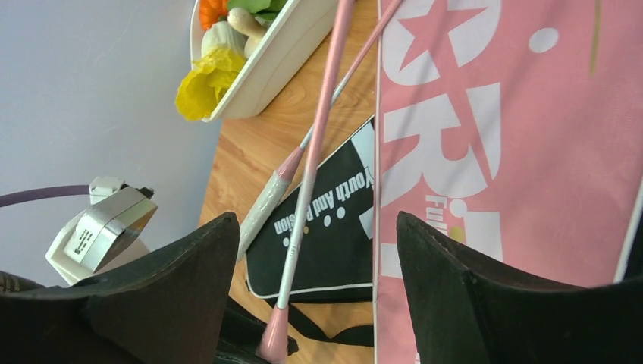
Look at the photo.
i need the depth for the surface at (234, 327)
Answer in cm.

24.4 cm

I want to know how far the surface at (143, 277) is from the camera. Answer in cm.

7.6 cm

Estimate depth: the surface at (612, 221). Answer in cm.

16.7 cm

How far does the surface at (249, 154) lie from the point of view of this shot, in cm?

53.1 cm

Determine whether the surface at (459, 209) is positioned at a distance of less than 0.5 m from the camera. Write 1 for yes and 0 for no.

1

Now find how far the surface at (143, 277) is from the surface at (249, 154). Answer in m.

0.464 m

